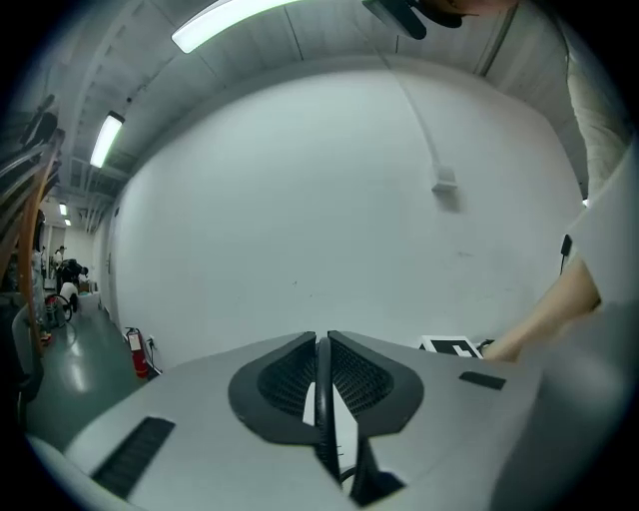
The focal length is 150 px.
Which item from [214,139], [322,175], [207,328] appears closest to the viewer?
[322,175]

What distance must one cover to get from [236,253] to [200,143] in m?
0.869

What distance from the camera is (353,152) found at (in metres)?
0.494

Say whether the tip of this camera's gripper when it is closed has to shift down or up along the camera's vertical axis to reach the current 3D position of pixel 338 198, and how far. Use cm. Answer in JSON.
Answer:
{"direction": "up", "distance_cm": 25.2}

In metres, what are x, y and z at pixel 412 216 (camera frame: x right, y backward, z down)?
(0.304, -0.444, -0.132)

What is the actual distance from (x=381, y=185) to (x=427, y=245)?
253mm

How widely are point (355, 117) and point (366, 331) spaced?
0.846 metres

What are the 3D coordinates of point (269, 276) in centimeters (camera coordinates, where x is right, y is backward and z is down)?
(-18.6, -52.6, 7.6)

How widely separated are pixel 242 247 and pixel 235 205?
0.193 m

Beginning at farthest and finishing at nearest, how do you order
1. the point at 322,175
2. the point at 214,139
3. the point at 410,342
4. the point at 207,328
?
the point at 214,139, the point at 207,328, the point at 322,175, the point at 410,342

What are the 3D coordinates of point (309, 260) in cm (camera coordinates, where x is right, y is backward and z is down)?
(-3.8, -50.0, 1.7)

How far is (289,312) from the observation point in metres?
0.503

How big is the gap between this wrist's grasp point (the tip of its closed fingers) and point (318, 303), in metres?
0.390

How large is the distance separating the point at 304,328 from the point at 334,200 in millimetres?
456

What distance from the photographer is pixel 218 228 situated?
590mm

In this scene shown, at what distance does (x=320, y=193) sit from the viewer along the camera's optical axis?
1.663 feet

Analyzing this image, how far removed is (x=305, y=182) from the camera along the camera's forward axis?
522mm

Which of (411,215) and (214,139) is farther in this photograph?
(214,139)

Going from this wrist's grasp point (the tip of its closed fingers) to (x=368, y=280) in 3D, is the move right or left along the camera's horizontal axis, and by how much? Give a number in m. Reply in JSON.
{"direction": "right", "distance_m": 0.145}

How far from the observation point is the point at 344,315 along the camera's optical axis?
1.530ft

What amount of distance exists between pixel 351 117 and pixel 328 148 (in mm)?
205

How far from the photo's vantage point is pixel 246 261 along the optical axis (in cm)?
54.9

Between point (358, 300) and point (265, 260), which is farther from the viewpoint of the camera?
point (265, 260)

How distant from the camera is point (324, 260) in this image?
490 millimetres

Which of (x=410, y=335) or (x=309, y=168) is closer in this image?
(x=410, y=335)

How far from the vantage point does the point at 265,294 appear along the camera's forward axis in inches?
20.64

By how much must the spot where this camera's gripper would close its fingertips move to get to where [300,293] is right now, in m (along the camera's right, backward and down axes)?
(-0.077, -0.389, 0.076)
